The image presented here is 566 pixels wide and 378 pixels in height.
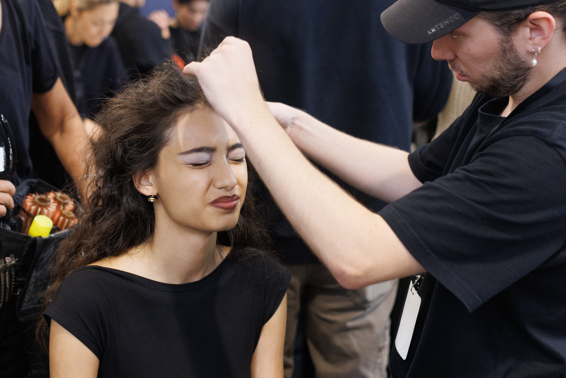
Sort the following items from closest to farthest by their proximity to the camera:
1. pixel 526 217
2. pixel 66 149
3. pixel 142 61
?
1. pixel 526 217
2. pixel 66 149
3. pixel 142 61

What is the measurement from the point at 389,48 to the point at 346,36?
147 mm

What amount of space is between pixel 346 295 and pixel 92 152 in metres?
0.98

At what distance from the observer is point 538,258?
1202 millimetres

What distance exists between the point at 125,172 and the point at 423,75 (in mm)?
1227

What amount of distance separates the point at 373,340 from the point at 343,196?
1330 mm

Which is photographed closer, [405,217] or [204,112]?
[405,217]

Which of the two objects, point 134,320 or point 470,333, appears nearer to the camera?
point 470,333

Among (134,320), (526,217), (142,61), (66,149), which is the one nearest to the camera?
(526,217)

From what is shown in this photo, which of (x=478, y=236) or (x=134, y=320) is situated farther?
(x=134, y=320)

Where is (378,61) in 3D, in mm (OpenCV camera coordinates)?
(299, -405, 2342)

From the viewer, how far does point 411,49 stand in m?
2.46

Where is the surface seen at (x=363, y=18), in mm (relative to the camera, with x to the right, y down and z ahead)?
(253, -541, 2326)

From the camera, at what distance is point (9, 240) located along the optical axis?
1656 mm

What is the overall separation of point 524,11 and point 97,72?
120 inches

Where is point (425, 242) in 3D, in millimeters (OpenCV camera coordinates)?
(221, 82, 1178)

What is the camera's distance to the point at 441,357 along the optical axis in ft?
4.41

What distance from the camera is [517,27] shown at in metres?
1.24

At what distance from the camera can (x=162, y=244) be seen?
1.67 m

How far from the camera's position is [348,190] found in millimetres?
2443

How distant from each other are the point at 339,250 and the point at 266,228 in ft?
3.34

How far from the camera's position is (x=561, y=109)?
1226 mm

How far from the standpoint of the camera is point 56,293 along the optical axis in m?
1.61
